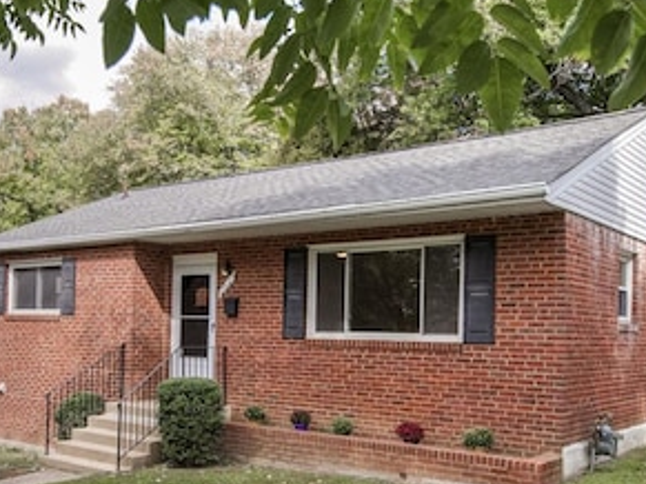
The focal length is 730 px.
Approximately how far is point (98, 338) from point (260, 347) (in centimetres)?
318

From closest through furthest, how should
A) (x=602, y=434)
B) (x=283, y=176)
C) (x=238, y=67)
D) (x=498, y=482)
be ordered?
(x=498, y=482), (x=602, y=434), (x=283, y=176), (x=238, y=67)

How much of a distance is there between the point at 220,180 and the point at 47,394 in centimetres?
560

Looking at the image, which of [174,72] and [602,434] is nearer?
[602,434]

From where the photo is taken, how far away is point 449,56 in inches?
75.2

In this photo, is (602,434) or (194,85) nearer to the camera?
(602,434)

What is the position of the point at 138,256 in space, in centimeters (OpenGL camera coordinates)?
(-312, -24, -1217)

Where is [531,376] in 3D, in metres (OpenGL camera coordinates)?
(2.43, -1.63, -9.12)

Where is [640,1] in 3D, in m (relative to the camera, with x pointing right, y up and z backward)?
(0.64, 0.49, -1.73)

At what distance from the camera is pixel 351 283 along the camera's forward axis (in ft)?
34.6

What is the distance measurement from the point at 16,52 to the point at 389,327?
672cm

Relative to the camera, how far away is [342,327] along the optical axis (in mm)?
10532

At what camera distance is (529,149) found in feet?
36.7

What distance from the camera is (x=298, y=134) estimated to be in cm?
191

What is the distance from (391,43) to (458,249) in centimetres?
778

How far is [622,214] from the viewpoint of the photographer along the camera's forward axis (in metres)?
11.2

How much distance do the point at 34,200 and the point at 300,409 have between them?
87.2 feet

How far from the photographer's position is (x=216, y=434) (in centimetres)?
1014

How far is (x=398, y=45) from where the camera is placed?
2.24 metres

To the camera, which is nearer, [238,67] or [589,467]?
[589,467]

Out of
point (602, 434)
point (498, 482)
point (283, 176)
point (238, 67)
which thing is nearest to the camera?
point (498, 482)

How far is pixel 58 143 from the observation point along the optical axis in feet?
125

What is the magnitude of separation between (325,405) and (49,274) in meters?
6.30
